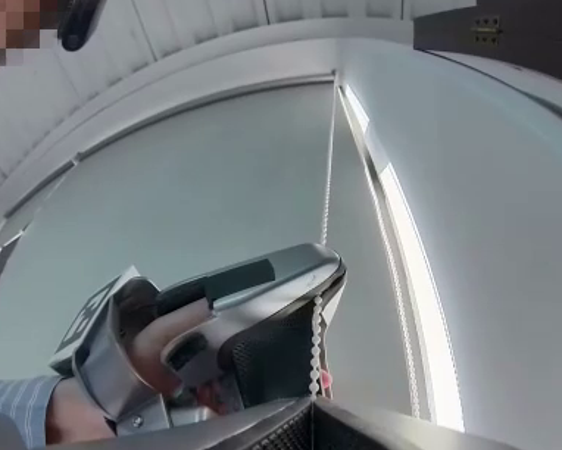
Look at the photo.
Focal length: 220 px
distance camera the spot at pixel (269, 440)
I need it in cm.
5.5 centimetres.
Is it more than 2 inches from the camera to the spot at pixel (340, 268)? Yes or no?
Yes.
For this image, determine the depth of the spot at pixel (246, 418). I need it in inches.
2.6 inches.
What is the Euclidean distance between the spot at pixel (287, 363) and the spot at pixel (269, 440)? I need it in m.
0.055 metres.
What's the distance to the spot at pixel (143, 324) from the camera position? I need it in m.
0.123 metres.
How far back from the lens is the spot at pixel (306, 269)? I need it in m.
0.119 metres.
